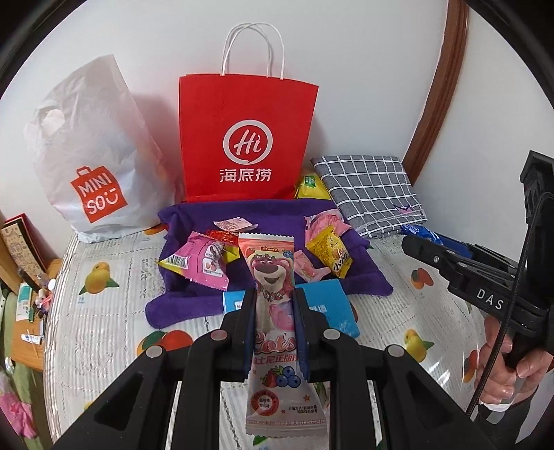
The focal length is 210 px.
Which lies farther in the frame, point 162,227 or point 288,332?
point 162,227

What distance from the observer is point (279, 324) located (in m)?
0.098

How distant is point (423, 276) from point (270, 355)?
44.3 cm

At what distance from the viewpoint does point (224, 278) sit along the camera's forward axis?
0.824 feet

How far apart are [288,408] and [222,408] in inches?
7.18

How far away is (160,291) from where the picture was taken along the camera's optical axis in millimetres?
280

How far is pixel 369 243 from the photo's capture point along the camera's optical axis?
14.36 inches

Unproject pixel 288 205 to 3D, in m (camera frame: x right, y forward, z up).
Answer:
(0.032, 0.431, 0.072)

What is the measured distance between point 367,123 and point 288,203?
13.01 inches

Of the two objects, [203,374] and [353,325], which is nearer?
[203,374]

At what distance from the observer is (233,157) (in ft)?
1.119

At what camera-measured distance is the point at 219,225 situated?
380 millimetres

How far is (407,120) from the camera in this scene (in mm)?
485

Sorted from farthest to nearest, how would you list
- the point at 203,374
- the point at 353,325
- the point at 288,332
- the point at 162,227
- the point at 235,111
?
the point at 162,227, the point at 235,111, the point at 353,325, the point at 288,332, the point at 203,374

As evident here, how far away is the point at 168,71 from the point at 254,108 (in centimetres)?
19.4

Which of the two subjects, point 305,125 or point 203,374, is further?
point 305,125

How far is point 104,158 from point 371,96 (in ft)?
1.920

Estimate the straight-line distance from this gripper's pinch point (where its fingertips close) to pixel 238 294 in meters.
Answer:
0.120

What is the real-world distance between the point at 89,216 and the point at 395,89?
0.763 metres

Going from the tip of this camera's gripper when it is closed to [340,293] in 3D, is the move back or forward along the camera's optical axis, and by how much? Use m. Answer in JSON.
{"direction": "forward", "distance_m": 0.130}

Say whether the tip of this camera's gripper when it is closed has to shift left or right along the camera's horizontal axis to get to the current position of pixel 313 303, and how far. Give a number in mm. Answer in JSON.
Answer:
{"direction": "right", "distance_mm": 48}

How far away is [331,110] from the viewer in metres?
0.424

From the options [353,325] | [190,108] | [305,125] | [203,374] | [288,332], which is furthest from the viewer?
[305,125]

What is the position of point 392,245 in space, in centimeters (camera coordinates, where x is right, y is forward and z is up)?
(27.8, 43.9, -1.1)

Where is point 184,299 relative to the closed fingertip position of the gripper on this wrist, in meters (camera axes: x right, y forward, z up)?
(-0.110, 0.114, -0.039)

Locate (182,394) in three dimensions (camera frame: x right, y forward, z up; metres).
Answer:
(-0.025, 0.044, -0.043)

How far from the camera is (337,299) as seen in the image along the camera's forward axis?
0.252 meters
